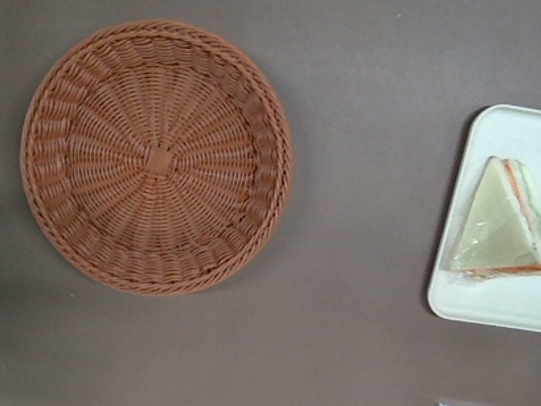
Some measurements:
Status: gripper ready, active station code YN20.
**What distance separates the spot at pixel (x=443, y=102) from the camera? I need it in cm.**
62.9 centimeters

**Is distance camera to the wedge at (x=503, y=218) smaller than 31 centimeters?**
no

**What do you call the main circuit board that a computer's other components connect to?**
The motherboard

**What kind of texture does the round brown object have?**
Woven wicker texture

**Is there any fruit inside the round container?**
No, the round container is empty.

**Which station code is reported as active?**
The active station code is YN20.

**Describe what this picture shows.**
An empty round reddish-brown basket sits on a grey-brown surface, with a wrapped triangular sandwich on a white tray to its right.

